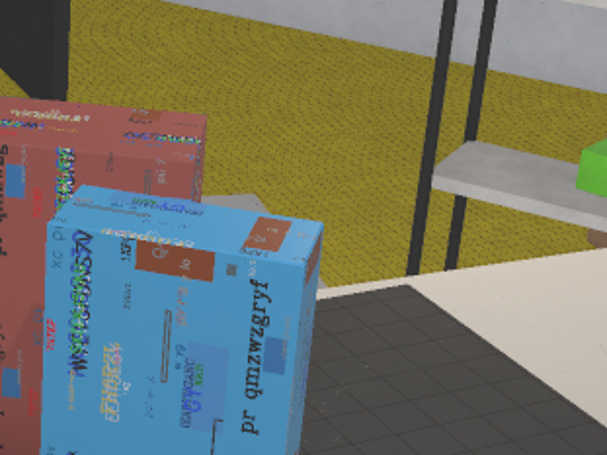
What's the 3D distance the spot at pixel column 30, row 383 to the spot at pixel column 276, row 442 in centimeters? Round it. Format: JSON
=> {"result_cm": 16}
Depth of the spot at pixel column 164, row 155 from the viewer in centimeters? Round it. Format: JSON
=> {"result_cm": 64}
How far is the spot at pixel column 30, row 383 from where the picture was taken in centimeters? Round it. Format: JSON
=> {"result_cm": 68}
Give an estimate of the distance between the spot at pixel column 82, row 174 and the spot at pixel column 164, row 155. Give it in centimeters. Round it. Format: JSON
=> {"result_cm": 4}
